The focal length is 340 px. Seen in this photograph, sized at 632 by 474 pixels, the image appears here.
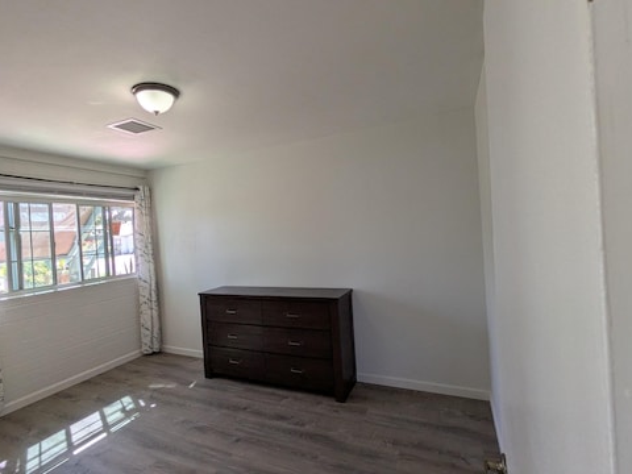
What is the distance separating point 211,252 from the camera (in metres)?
3.84

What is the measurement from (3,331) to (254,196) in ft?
8.24

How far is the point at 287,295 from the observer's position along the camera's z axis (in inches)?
120

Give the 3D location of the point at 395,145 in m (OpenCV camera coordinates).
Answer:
(0.67, -0.79, 3.00)

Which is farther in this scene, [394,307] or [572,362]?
[394,307]

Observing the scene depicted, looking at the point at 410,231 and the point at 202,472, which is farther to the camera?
the point at 410,231

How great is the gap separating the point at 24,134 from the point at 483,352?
13.2ft

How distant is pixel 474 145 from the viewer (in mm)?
2747

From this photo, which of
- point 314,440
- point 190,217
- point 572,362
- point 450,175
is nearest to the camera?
point 572,362

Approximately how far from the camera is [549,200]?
46cm

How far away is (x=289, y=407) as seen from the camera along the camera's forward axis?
2729mm

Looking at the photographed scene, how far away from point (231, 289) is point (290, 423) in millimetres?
1522

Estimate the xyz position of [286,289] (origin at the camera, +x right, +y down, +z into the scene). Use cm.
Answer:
(-31, 52, 337)

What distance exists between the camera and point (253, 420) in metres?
2.55

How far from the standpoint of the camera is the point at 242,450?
220 centimetres

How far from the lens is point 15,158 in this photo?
2.86 metres

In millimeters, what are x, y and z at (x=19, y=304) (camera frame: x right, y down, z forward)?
(-2655, 605, 2846)

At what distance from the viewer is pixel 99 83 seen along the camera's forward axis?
1.82m

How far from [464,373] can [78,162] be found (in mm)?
4152

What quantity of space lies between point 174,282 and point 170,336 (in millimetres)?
676

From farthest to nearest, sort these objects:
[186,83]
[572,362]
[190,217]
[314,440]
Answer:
[190,217] > [314,440] > [186,83] > [572,362]

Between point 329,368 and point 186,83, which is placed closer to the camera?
point 186,83

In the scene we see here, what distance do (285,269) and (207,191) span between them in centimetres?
131
